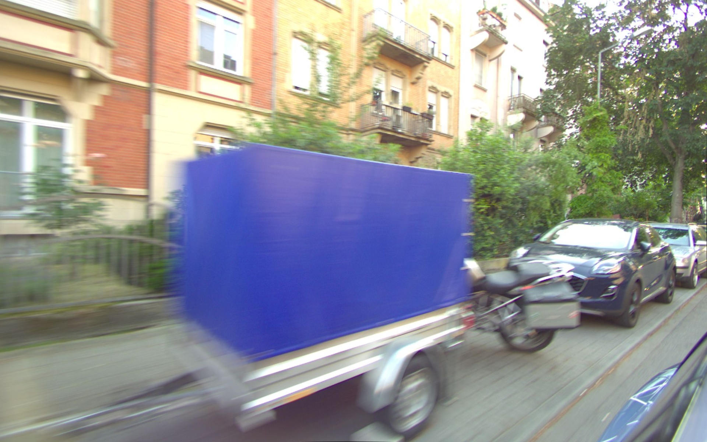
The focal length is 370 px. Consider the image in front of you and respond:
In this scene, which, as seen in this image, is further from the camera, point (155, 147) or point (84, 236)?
point (155, 147)

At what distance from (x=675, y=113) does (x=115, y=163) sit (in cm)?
2150

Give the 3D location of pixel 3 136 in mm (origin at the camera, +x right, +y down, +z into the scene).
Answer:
(-7921, -1784, 8389)

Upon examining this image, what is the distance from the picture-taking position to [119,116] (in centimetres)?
937

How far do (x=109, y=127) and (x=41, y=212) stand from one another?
3894 mm

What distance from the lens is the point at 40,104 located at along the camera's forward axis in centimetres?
885

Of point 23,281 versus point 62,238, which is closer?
point 62,238

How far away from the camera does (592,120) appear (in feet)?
50.9

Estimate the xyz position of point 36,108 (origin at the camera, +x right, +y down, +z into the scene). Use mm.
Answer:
(-7502, -2495, 8790)

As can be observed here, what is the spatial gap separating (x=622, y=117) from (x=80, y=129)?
865 inches

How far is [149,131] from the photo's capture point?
31.9 ft

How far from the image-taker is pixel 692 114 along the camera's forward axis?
16.5 m

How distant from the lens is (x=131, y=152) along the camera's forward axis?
31.3 feet

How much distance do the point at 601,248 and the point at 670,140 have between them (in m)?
16.9

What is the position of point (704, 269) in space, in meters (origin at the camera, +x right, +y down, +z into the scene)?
(8.88, 1.26, 9.12)

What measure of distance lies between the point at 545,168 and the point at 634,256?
24.9 ft

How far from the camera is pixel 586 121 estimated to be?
15467mm

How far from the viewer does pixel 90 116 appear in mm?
8970

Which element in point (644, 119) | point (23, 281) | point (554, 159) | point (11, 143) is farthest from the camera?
point (644, 119)

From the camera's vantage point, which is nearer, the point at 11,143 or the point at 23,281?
the point at 23,281

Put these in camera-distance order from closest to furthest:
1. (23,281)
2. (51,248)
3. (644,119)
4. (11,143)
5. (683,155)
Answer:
(51,248) < (23,281) < (11,143) < (683,155) < (644,119)

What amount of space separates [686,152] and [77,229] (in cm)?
2162

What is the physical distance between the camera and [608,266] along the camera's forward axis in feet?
17.1
